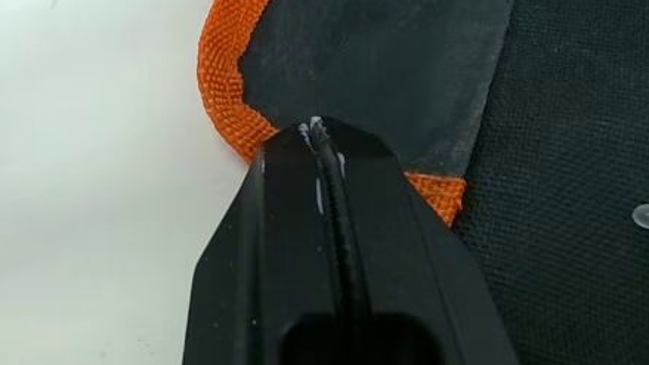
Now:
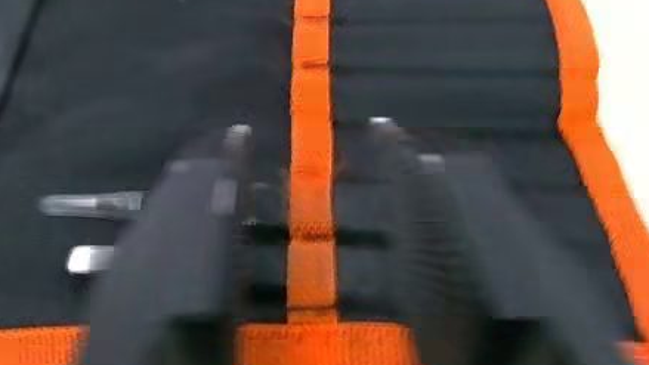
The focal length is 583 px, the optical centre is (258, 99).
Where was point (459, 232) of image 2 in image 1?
on the gripper
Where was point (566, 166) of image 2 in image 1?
out of view
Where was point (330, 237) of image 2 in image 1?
out of view
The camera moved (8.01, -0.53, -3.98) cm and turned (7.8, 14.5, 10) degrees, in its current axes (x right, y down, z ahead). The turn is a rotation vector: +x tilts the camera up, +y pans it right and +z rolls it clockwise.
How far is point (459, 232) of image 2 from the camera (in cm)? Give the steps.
In image 1: it moves with the camera, so can't triangulate
Depth ≈ 6.6 cm
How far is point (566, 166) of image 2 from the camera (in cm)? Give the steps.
In image 1: out of view, so can't triangulate
Depth ≈ 12.1 cm
